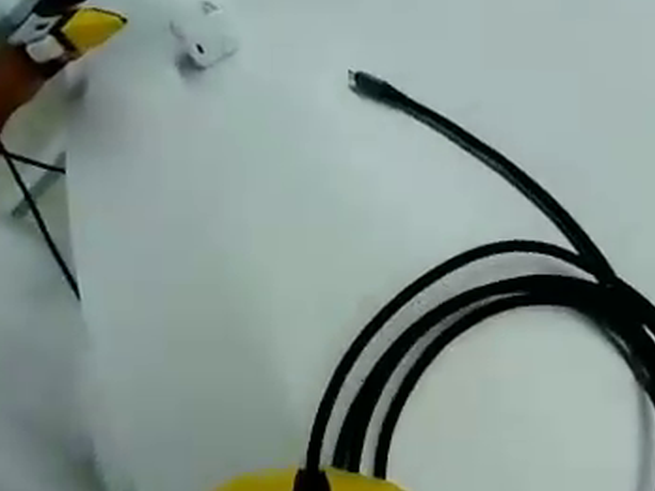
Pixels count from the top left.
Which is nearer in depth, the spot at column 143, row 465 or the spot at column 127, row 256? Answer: spot at column 143, row 465
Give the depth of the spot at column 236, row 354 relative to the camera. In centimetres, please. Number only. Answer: 15.1
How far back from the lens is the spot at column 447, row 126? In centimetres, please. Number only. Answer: 17.7
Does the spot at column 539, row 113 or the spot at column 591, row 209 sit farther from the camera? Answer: spot at column 539, row 113
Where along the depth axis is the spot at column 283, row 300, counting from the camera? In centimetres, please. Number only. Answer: 15.7
